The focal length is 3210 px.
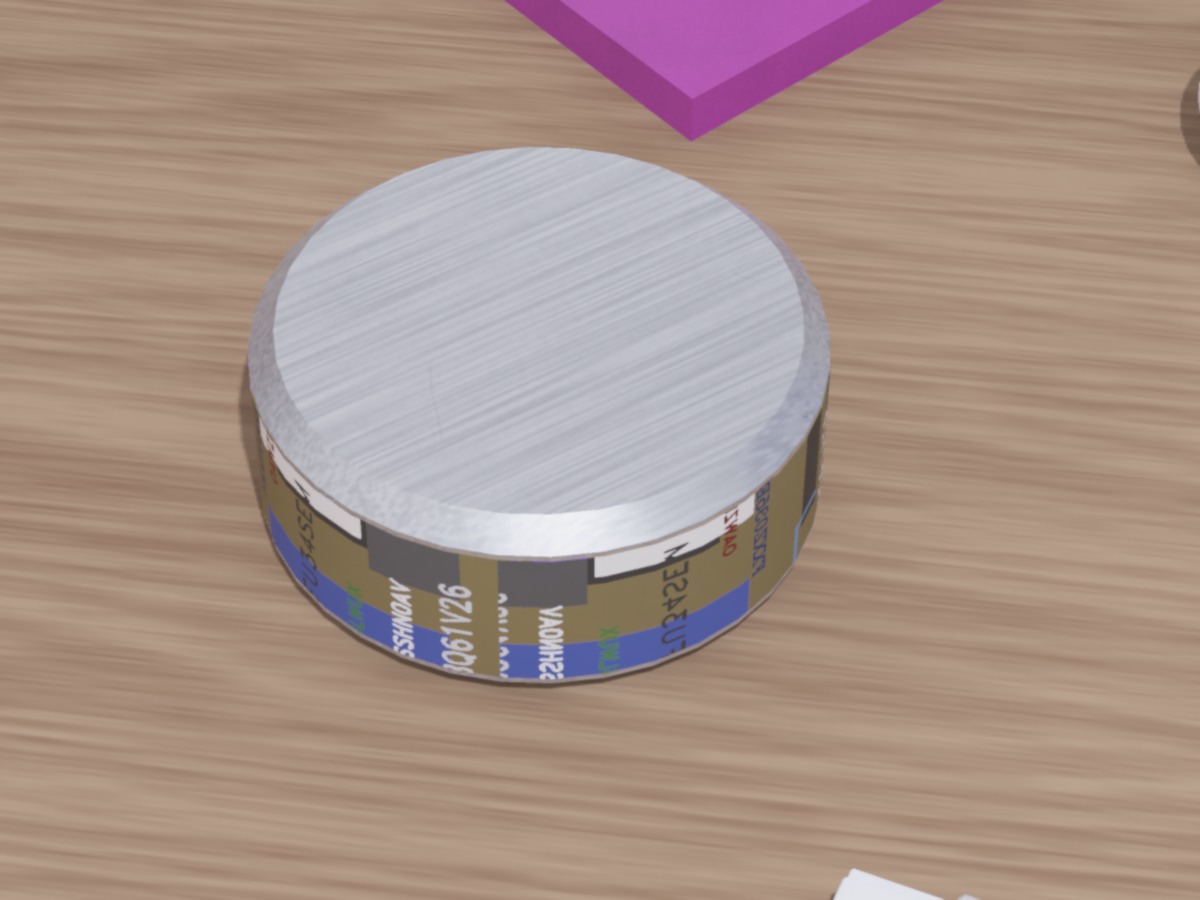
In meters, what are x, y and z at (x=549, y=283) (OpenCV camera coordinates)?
(-0.007, -0.024, 0.471)

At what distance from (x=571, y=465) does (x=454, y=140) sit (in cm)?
11.7

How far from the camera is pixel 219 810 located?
1.468ft

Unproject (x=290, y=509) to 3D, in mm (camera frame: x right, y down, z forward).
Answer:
(-44, 9, 460)

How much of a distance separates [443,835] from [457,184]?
10.2 cm

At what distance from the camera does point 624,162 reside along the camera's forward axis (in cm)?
49.0

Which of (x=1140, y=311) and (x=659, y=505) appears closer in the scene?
(x=659, y=505)

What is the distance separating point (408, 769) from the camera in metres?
0.45

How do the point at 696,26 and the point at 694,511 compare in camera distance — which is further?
the point at 696,26

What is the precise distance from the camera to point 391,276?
47.2 centimetres

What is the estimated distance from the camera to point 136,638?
0.47m

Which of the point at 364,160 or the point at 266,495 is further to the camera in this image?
the point at 364,160

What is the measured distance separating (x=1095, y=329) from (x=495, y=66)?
118 mm

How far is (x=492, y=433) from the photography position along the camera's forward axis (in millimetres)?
450

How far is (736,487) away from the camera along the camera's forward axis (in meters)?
0.45

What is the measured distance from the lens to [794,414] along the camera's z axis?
0.46m

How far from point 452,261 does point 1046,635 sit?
103 millimetres

